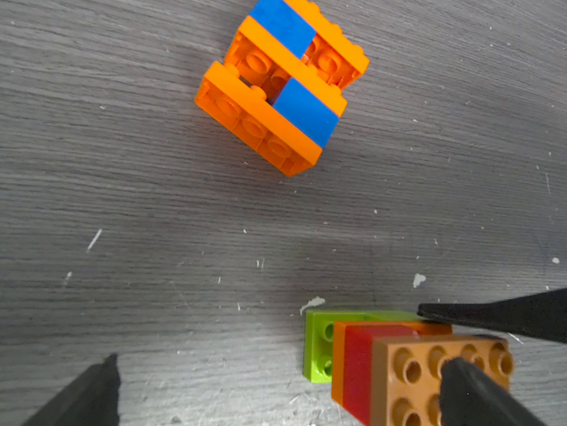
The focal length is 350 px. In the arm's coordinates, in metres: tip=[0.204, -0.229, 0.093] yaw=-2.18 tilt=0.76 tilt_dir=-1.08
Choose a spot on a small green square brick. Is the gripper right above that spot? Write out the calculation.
Small green square brick: pixel (319, 327)
Going straight down, the gripper lands at: (204, 332)
Error right in the image ≈ 0.057 m
Error up in the image ≈ 0.001 m
Image right, in the arm's axes = (cos(yaw), sin(yaw)) = (cos(-2.18), sin(-2.18)) = (-0.572, -0.820)
Image up, in the arm's axes = (-sin(yaw), cos(yaw)) = (0.820, -0.572)
Move = error right × image right + error up × image up = 0.057 × (-0.572, -0.820) + 0.001 × (0.820, -0.572) = (-0.032, -0.047) m
Goal = tip + move = (0.204, -0.229) + (-0.032, -0.047) = (0.172, -0.276) m
Length of the move = √((-0.032)² + (-0.047)²) = 0.057 m
Lined up (within 0.02 m)? 0.057 ≥ 0.02, so no
